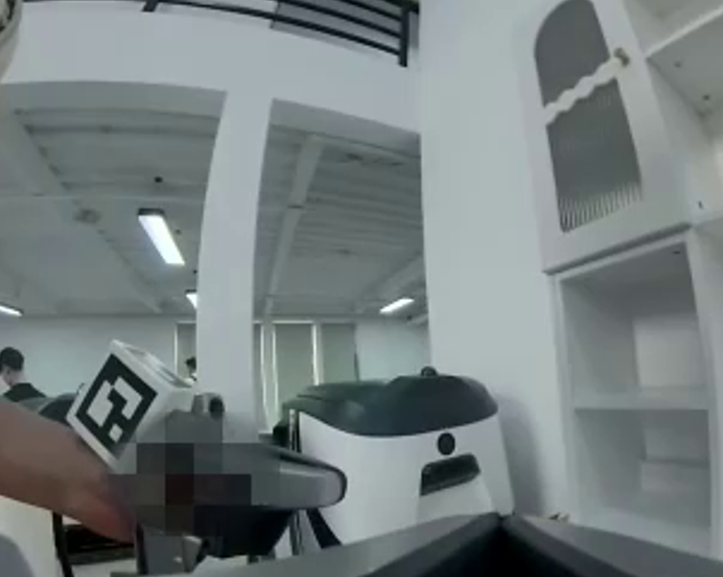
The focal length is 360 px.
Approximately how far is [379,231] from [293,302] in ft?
8.841

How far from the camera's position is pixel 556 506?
808 millimetres

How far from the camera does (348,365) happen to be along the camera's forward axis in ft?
21.491

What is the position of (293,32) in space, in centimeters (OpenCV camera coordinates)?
(-51.8, -155.8, 213.0)

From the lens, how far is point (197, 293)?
143.5cm

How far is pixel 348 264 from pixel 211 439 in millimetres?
4401

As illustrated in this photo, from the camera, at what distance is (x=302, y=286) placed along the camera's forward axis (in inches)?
216.76

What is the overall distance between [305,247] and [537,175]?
11.746 feet

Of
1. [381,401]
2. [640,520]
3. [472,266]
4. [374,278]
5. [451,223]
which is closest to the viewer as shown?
[640,520]

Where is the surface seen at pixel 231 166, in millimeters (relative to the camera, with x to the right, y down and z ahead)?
(-565, -508, 1584)

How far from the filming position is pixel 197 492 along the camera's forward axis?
23.0 cm

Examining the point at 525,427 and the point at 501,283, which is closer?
the point at 525,427

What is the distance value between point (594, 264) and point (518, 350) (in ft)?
1.856

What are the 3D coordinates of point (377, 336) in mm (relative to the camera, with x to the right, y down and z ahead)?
(253, 832, 6416)

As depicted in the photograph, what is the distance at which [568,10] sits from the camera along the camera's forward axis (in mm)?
587

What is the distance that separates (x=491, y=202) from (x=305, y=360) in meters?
5.717

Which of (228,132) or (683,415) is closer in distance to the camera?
(683,415)

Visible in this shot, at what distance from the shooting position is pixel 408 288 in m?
5.251

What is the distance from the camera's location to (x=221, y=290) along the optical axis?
1461 millimetres

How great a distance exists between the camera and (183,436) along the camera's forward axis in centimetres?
24.2

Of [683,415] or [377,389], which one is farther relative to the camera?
[377,389]

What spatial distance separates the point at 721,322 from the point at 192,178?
3.102 metres

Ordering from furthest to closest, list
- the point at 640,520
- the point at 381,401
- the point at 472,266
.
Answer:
the point at 472,266 > the point at 381,401 > the point at 640,520
